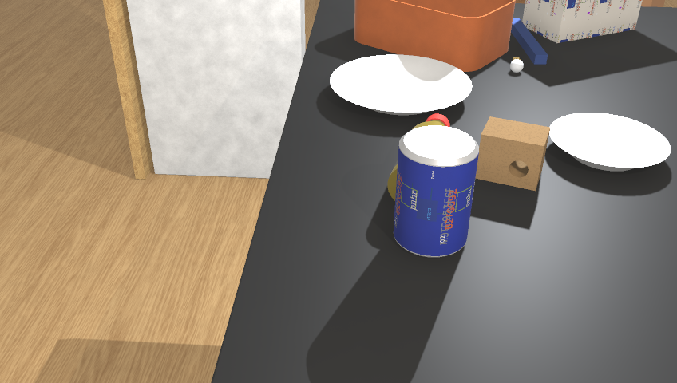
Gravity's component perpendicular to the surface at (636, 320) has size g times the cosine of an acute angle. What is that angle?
0°.
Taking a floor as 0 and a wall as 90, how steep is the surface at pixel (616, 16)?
90°.
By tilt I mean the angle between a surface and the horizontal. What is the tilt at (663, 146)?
32°.
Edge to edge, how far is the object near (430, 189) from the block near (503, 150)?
0.095 meters.
